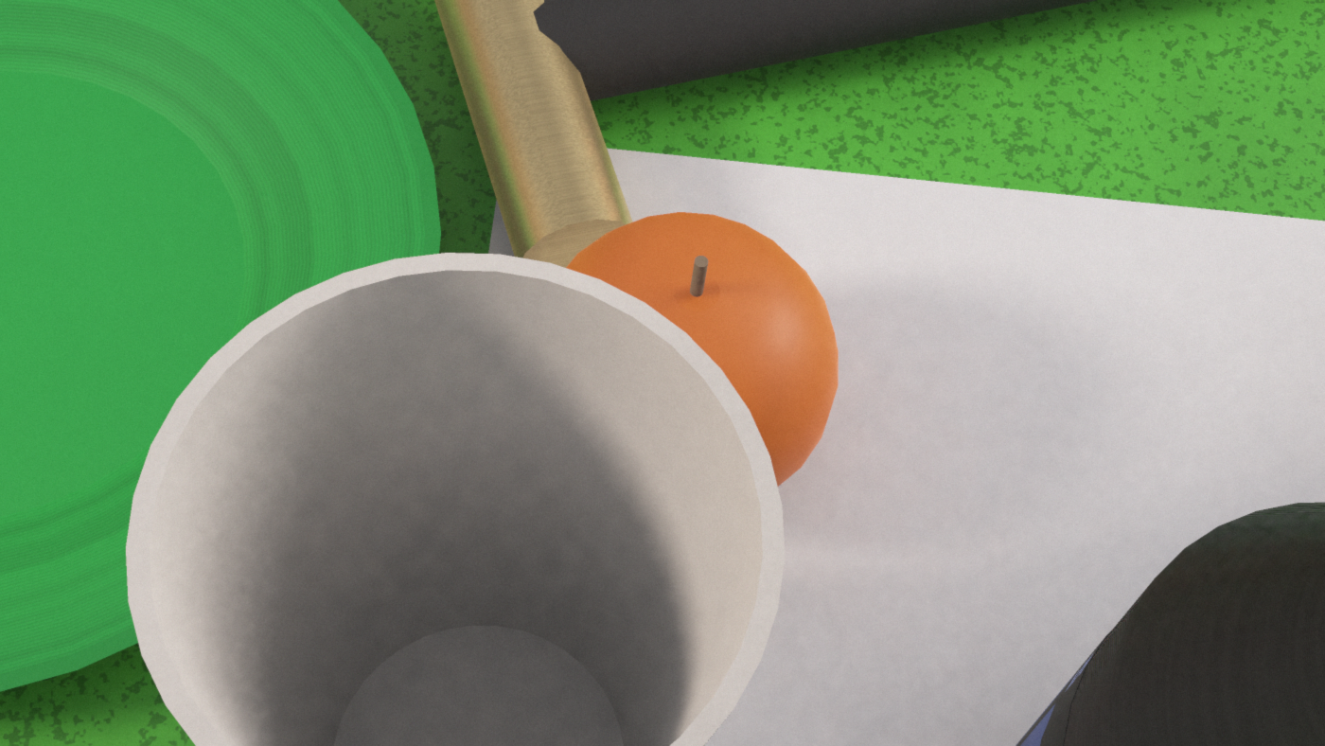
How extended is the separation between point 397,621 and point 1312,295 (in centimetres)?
22.0

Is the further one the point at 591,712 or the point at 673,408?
the point at 591,712

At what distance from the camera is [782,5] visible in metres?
0.396

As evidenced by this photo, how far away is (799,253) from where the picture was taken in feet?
1.285

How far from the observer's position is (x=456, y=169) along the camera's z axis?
399 mm

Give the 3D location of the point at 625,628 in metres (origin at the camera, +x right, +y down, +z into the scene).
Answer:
(-0.007, 0.046, 0.311)

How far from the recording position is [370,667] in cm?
33.1

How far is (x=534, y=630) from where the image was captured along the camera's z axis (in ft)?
1.107

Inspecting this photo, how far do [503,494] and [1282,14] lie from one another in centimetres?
25.8

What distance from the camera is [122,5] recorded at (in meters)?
0.402

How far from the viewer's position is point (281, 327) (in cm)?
24.5

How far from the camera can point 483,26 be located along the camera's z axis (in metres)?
0.386

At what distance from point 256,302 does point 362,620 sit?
0.288 feet

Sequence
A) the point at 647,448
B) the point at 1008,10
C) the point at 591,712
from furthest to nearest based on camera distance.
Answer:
the point at 1008,10, the point at 591,712, the point at 647,448

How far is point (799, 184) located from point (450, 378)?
15.1 cm

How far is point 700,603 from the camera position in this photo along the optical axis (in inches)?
10.57

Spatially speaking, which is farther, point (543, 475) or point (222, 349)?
point (543, 475)

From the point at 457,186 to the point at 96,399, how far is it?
0.306ft

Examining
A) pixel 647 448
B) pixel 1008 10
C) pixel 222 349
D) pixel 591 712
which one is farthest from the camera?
pixel 1008 10

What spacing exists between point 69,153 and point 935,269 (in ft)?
0.646

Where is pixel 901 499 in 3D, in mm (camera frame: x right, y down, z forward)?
(50, 27, 363)

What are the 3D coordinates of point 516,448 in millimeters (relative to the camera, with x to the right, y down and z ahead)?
(-24, 13, 288)

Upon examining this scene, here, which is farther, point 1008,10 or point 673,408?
point 1008,10
